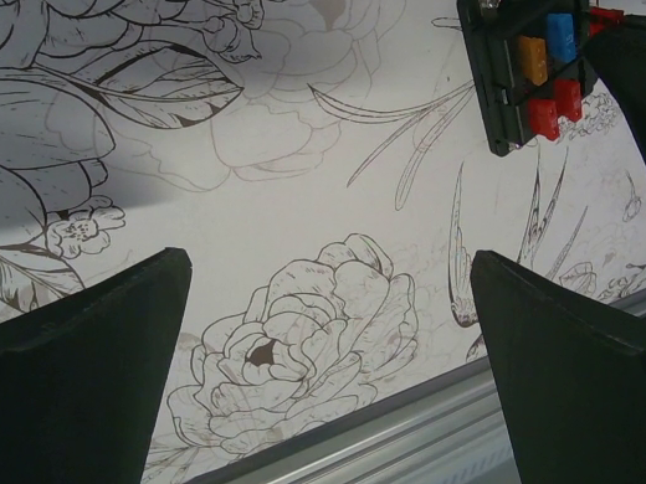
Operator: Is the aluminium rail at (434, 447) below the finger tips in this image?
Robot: yes
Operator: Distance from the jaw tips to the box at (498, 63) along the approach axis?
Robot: 8.8cm
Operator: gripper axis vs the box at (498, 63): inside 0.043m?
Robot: no
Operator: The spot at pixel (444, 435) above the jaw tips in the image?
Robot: no
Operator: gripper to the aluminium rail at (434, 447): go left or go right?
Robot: right
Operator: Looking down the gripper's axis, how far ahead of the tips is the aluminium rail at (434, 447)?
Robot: 0.8cm
